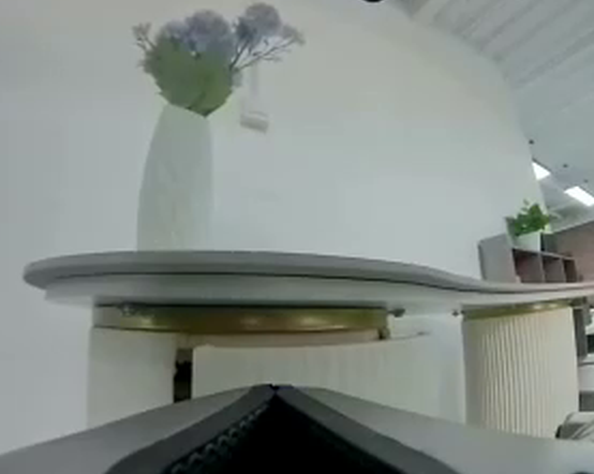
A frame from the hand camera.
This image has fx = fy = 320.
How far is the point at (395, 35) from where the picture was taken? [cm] approx. 154.2 cm
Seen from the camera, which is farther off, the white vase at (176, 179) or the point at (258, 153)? the point at (258, 153)
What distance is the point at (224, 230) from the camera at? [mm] approx. 825 mm
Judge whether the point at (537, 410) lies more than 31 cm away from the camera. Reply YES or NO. YES
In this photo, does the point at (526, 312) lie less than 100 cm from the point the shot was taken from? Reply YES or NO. YES
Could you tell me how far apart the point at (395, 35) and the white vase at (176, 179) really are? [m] approx. 1.752 m
